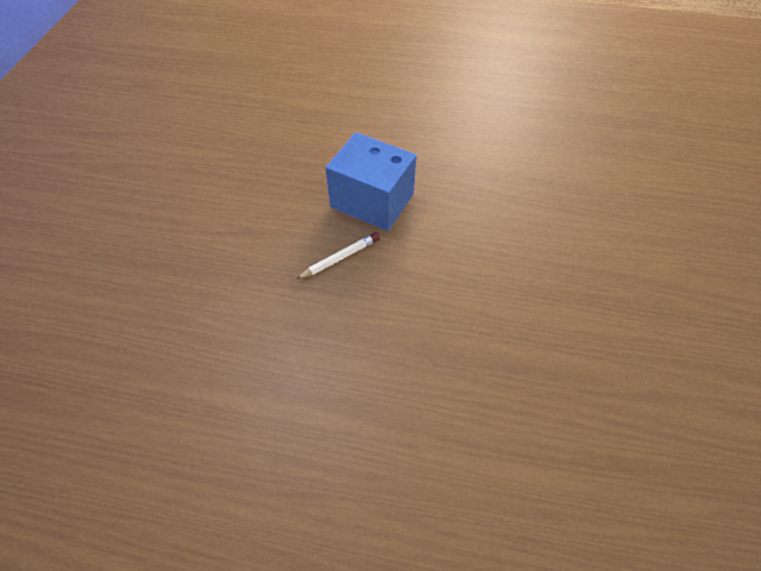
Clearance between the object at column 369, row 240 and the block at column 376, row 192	1.0 cm
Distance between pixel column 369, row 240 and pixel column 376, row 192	4.6 cm
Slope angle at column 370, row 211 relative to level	90 deg
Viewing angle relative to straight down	33 deg
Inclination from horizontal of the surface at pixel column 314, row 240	0 deg
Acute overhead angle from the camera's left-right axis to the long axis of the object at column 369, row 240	34 deg
